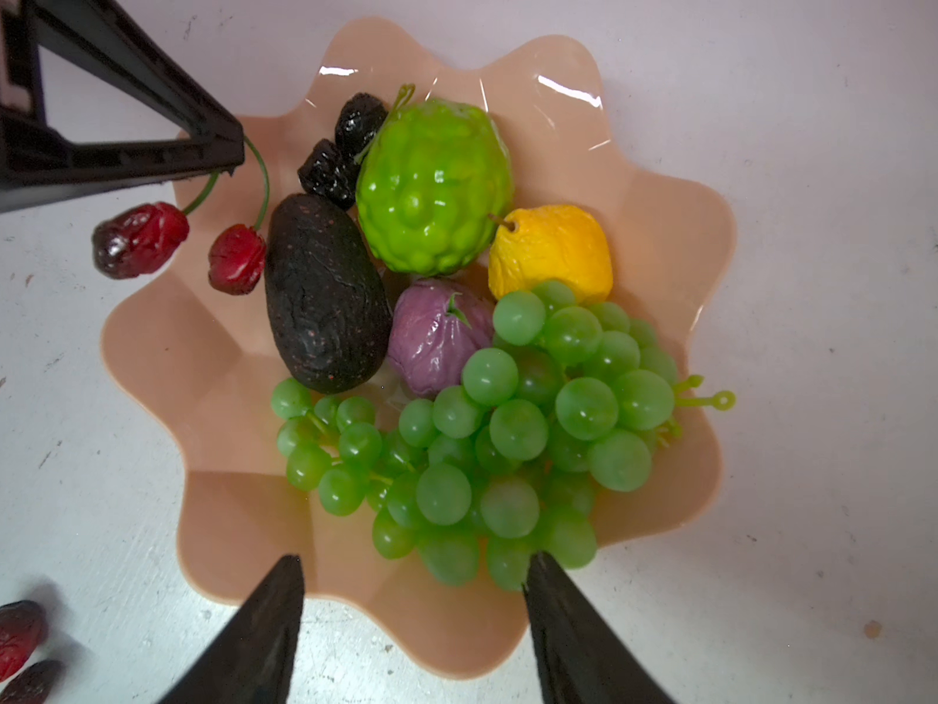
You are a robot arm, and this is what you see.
Scanning the photo from its left edge to its right, does the centre come after or before the avocado?
Answer:
after
To swap the yellow lemon-like fruit at [556, 245] and the avocado, which way should someone at the camera slide the avocado, right or left?
Answer:
right
Should the operator aim the camera further left or right to frame the bowl at [189, 353] in the middle?
Answer:
left
